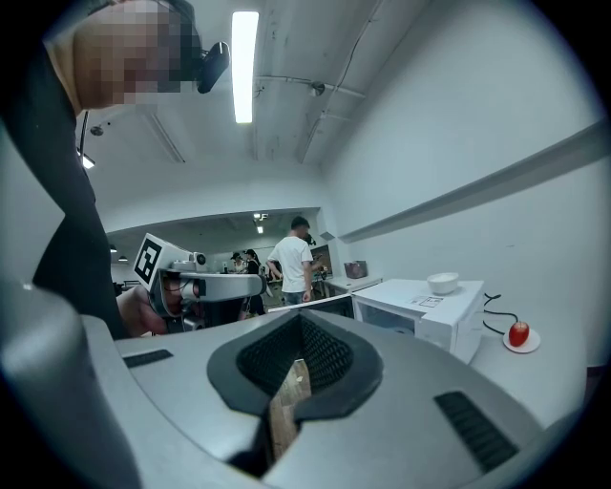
By how much does the camera's distance to the spot at (413, 188) exceed its distance to the microwave located at (420, 308), in centimeters? Just the number.
84
What is the true 3D distance from the spot at (282, 253) to the spot at (293, 138), in centimeters? Just the number.
215
Given 210 centimetres, is the spot at (301, 176) nearer the camera than that?
no
Give me the depth of the spot at (299, 265). In centimeters, please. Just the number.
168
